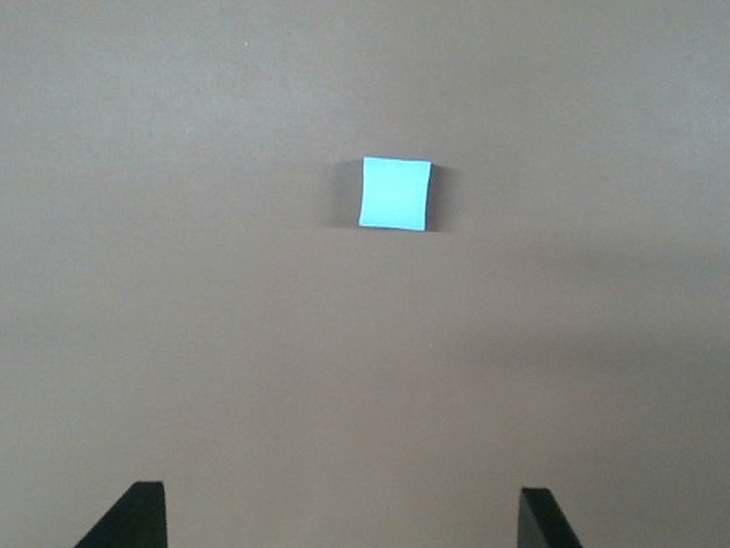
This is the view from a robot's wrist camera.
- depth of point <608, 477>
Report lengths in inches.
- 24.4 in
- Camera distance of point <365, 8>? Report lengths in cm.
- 56.8 cm
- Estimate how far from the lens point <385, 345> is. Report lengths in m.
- 0.619 m
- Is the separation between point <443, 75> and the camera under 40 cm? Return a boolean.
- False
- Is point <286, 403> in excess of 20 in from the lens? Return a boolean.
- True
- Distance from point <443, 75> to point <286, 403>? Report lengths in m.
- 0.368 m
